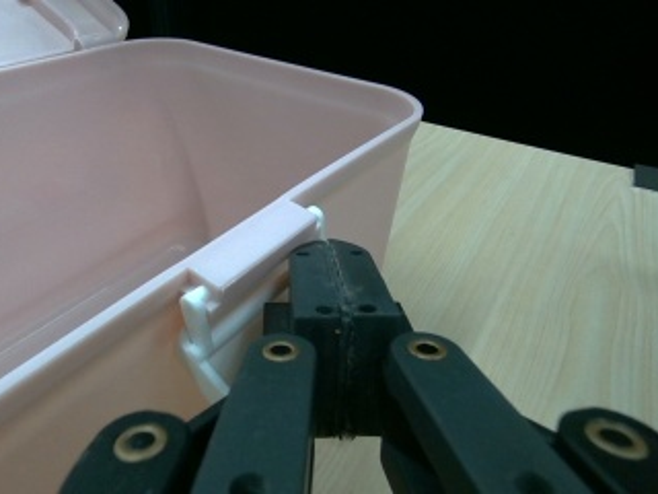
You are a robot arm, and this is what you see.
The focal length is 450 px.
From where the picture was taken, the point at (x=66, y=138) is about 21.0 centimeters away.
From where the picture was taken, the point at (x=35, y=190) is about 20.7 centimeters away.
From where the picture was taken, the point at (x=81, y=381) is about 7.1 centimeters away.
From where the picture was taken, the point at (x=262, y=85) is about 20.9 centimeters away.
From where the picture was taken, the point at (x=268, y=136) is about 22.0 centimeters away.
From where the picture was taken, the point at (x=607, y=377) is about 23.5 centimeters away.
